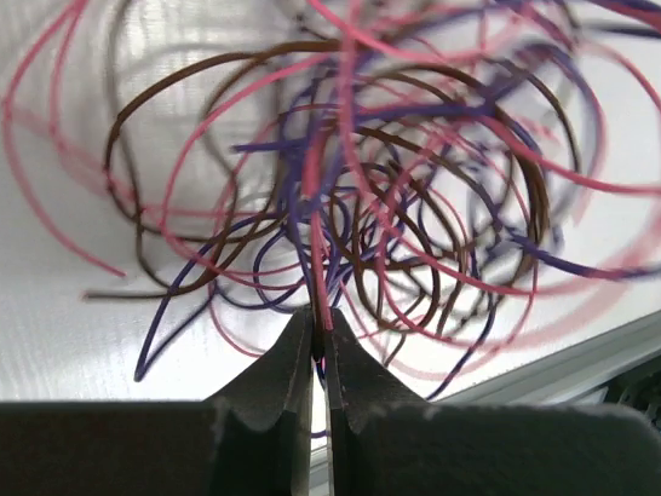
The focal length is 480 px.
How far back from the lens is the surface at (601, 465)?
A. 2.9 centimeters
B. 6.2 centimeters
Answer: A.
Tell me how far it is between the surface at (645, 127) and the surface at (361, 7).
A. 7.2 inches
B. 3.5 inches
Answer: A.
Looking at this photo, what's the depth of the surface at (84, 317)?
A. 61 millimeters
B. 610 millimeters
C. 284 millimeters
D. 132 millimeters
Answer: D.
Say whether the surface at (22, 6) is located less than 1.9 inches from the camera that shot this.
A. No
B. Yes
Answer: A.
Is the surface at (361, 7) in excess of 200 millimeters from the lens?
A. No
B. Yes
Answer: A.
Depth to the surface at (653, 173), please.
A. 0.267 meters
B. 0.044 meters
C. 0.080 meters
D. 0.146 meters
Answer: A.
